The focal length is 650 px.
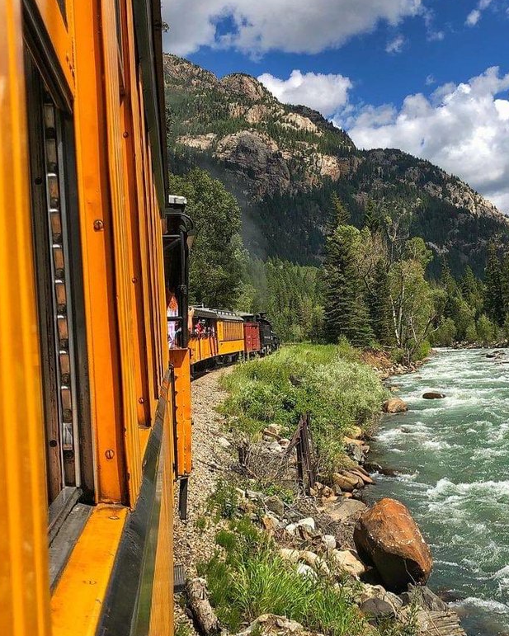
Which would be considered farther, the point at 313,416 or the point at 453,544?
the point at 313,416

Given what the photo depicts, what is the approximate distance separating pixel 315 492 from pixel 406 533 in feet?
12.7

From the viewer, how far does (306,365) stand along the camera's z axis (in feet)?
80.2

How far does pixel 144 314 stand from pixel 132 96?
2.97ft

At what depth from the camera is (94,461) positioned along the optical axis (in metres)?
1.56

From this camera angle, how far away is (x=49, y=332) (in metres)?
1.50

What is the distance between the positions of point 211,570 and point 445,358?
51673 millimetres

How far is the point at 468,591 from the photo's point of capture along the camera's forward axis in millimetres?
8553

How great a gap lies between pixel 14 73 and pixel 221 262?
4306 cm

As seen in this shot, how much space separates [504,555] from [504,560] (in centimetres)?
18

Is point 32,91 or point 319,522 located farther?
point 319,522

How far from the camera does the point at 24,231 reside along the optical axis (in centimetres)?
64

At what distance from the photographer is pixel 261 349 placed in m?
40.8

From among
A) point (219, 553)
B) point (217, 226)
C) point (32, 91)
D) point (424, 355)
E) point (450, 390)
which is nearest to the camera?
point (32, 91)

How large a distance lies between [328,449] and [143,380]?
1223cm

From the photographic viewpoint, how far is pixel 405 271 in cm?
5105

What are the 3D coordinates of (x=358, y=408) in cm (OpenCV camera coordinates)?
(334, 293, 2067)

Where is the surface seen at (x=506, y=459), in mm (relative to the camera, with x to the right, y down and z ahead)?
(5774, 3230, 14511)

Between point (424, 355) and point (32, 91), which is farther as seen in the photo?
point (424, 355)

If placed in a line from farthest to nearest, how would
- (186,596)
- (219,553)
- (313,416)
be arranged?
(313,416) → (219,553) → (186,596)

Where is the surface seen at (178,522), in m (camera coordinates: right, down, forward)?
(-0.91, 2.47, 7.73)

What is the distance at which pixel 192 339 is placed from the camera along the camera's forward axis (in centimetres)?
2057

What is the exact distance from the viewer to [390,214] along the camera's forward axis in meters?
54.7
